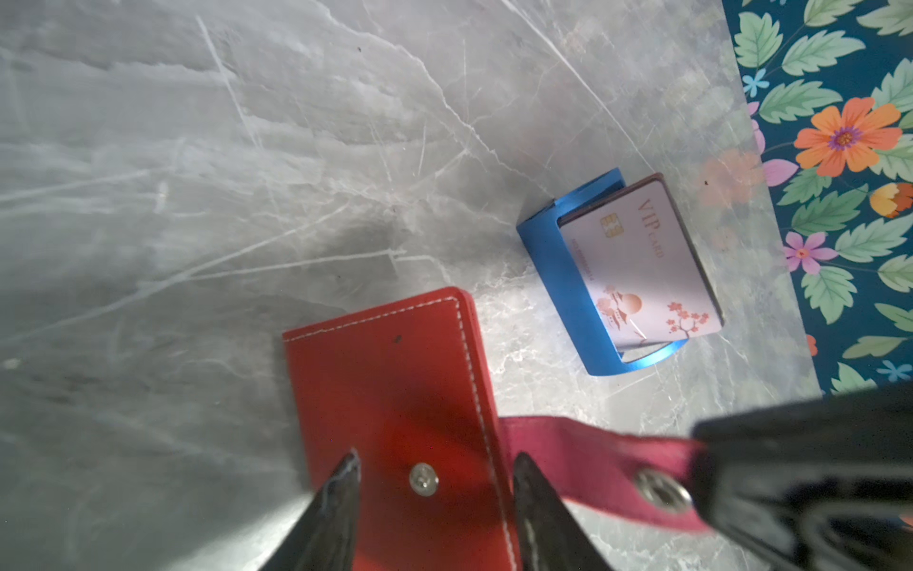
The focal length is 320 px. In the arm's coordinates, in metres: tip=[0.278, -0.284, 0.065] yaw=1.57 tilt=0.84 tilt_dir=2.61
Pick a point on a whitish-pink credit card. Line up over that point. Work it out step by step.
Whitish-pink credit card: pixel (626, 241)
Where the gripper would land: (446, 466)
Error right in the picture ≈ 0.119 m
Error up in the picture ≈ 0.090 m
Picture right, in the arm's axes = (cos(yaw), sin(yaw)) = (cos(1.57), sin(1.57)) = (0.001, 1.000)
Picture up, in the arm's axes = (-sin(yaw), cos(yaw)) = (-1.000, 0.001)
Move = error right * picture right + error up * picture up = 0.119 * (0.001, 1.000) + 0.090 * (-1.000, 0.001) = (-0.090, 0.119) m
Goal = tip + move = (0.278, -0.284) + (-0.090, 0.119) = (0.188, -0.165) m
Length of the move = sqrt((-0.090)^2 + 0.119^2) = 0.149 m
Lined up before the move (within 0.02 m)? 0.149 >= 0.02, so no
